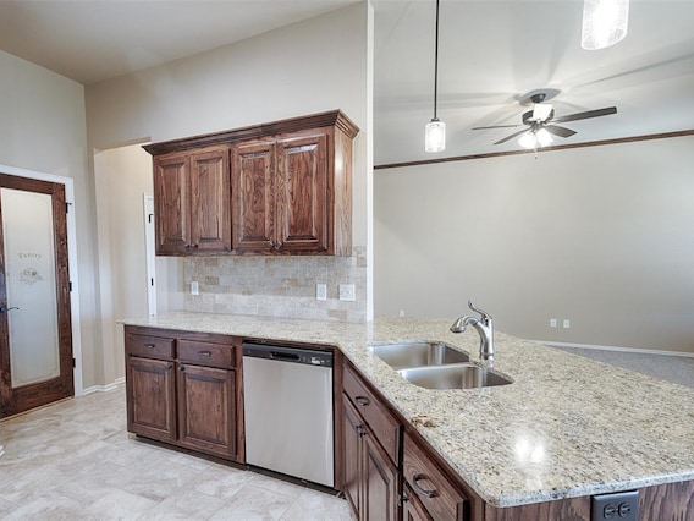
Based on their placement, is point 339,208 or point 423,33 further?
point 423,33

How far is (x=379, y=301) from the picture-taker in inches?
255

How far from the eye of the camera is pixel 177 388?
2.37 meters

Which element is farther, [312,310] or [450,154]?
[450,154]

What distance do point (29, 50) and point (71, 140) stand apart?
0.80 metres

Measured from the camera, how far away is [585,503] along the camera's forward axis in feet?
2.60

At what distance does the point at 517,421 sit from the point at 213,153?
2.49 meters

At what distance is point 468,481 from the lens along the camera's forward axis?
779 mm

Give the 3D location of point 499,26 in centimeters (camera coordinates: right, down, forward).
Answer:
(115, -178, 267)

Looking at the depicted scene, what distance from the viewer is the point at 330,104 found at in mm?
2544

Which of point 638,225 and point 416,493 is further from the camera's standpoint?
point 638,225

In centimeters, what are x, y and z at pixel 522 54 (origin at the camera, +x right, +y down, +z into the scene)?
(151, -178, 304)

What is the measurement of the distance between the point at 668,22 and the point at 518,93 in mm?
1201

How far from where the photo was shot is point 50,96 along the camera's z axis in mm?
3231

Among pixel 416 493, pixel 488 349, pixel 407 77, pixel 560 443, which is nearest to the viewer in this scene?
pixel 560 443

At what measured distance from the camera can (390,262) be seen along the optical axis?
6.30 meters

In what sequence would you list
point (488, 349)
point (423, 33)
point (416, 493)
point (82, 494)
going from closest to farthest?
point (416, 493) < point (488, 349) < point (82, 494) < point (423, 33)

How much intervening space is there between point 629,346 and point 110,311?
23.0ft

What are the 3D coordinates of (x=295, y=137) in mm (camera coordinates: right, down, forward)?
(-360, -836, 2307)

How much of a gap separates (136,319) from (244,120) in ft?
6.03

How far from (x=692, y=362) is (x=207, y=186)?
253 inches

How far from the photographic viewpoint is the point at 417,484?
1063 mm

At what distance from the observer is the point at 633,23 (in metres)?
2.74
